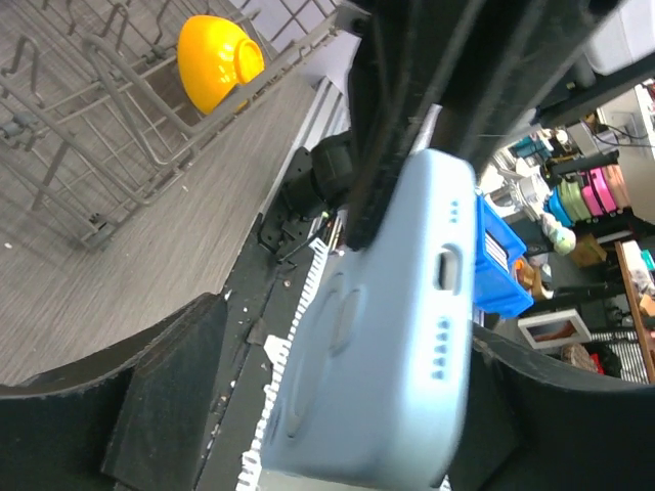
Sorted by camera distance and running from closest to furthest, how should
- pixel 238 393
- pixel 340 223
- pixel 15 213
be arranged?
pixel 15 213
pixel 238 393
pixel 340 223

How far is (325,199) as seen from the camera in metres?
0.508

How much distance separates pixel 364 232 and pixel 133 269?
365 millimetres

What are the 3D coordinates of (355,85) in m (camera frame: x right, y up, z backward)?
(0.010, 0.058, -0.144)

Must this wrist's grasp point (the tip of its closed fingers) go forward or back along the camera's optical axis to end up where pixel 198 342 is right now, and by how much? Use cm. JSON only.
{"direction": "back", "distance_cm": 4.4}

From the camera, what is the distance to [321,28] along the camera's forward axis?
1.043 feet

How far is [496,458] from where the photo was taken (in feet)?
0.245

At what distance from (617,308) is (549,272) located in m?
0.572

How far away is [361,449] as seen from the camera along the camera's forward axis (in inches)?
2.70

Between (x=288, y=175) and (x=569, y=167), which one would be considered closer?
(x=288, y=175)

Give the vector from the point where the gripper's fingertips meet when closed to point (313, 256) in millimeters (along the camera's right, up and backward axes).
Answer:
(-18, 6, -442)

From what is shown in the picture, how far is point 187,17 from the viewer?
0.547m

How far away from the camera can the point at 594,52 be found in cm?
33.2

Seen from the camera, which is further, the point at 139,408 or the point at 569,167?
the point at 569,167

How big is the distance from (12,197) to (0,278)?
0.242ft

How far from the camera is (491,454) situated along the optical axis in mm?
77

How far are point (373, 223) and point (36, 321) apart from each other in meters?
0.352

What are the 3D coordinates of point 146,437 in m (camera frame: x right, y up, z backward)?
(-0.035, -0.036, -0.076)

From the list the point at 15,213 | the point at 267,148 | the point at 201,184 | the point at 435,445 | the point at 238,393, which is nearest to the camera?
the point at 435,445

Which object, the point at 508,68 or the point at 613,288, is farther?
the point at 613,288

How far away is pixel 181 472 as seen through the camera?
0.309 feet

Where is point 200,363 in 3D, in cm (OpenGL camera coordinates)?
(-3.5, -3.1, -10.8)

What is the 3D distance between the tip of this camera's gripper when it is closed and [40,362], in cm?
30.5

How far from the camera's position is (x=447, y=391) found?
0.207ft

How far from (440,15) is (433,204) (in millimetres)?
49

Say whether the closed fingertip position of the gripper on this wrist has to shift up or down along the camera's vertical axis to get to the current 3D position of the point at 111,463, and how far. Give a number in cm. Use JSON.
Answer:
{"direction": "down", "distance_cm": 1.7}

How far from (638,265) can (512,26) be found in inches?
124.52
